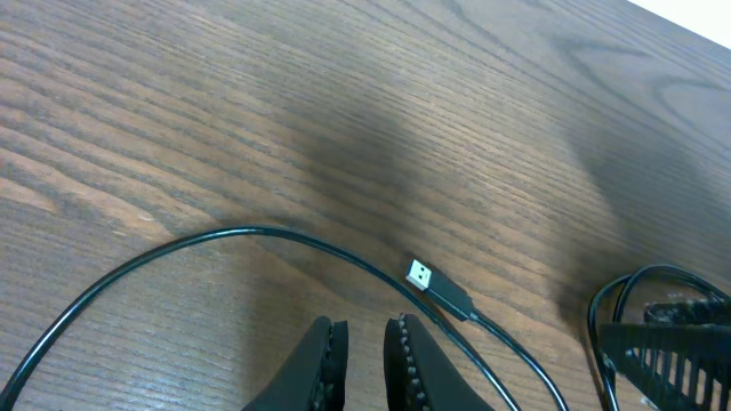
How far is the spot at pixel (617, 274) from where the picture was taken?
9 inches.
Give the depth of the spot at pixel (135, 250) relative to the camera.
7 inches.
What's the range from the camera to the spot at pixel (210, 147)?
8 inches.
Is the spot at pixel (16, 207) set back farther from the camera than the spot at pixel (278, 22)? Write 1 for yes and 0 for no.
0
